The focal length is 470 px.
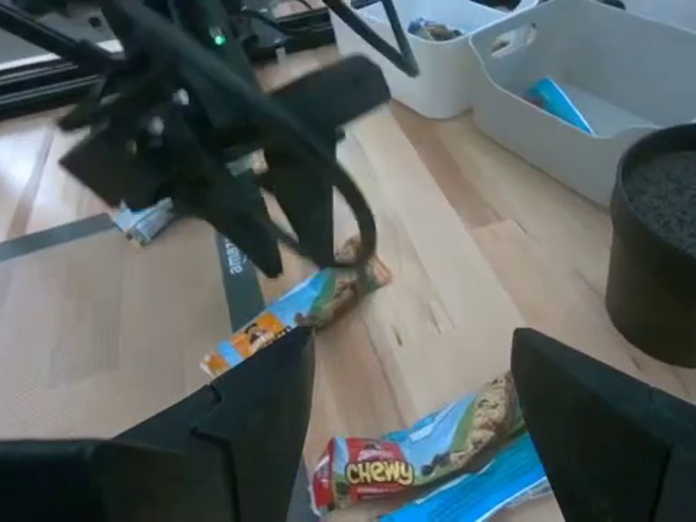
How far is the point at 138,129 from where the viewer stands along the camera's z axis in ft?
0.685

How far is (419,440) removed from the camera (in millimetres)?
245

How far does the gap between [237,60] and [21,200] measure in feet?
1.082

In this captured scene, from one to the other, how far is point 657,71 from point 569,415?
1.422 feet

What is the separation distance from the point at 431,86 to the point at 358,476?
34.7 cm

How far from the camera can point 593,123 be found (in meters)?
0.429

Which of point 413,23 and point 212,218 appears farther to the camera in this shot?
point 413,23

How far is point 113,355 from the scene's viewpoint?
0.323 meters

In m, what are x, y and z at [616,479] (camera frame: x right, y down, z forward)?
(0.040, 0.032, 0.067)

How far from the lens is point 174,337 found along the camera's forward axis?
0.327 m

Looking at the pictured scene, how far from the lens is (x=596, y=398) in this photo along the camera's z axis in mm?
72

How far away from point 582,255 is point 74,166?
12.36 inches

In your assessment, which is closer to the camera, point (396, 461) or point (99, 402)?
point (396, 461)

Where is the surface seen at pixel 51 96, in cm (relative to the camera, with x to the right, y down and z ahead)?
(-35.1, -19.5, 57.3)

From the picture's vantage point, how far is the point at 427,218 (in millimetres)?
374

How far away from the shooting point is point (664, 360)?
0.266 meters

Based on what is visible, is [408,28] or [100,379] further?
[408,28]
